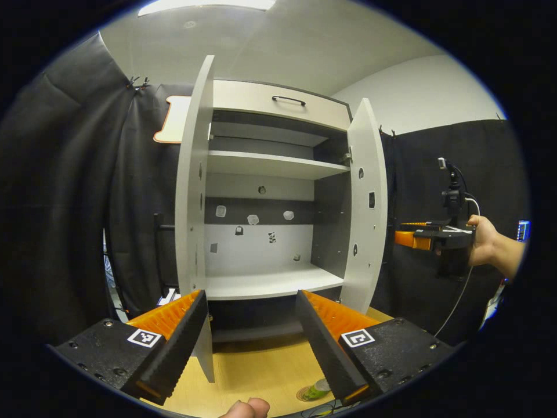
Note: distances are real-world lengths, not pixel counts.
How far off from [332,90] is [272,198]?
2.077 meters

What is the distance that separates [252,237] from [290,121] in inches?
20.20

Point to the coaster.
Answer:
(306, 397)

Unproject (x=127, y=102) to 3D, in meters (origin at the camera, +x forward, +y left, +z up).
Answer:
(0.521, 0.691, 0.601)

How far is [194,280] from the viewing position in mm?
218

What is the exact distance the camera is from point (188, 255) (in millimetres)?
191

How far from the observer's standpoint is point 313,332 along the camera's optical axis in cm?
9.3

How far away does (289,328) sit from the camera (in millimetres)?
538

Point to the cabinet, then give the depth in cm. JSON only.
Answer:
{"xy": [265, 232], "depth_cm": 75.3}

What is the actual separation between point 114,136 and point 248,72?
68.44 inches

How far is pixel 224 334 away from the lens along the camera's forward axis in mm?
472

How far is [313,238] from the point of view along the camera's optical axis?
82.5cm

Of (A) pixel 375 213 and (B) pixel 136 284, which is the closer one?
(A) pixel 375 213

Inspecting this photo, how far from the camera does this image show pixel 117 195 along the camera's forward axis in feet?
1.804

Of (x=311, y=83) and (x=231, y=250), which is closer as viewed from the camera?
(x=231, y=250)

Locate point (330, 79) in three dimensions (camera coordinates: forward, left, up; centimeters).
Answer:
(160.6, -67.9, 169.2)

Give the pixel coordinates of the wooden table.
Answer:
(253, 371)

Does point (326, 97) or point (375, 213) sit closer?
point (375, 213)

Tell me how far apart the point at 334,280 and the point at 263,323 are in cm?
31.9

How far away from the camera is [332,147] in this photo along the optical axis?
2.254 ft
